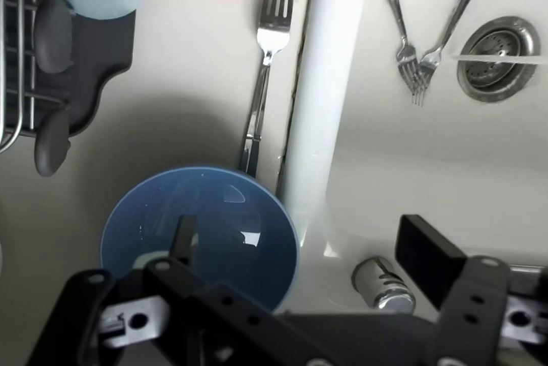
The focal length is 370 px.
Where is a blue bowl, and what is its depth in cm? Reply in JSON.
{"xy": [244, 242], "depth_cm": 37.4}
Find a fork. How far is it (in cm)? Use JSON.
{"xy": [274, 26], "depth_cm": 30.9}
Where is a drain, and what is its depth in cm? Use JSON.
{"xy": [506, 37], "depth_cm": 50.1}
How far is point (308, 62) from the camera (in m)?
0.322
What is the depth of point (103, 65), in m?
0.300
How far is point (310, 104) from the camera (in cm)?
33.2
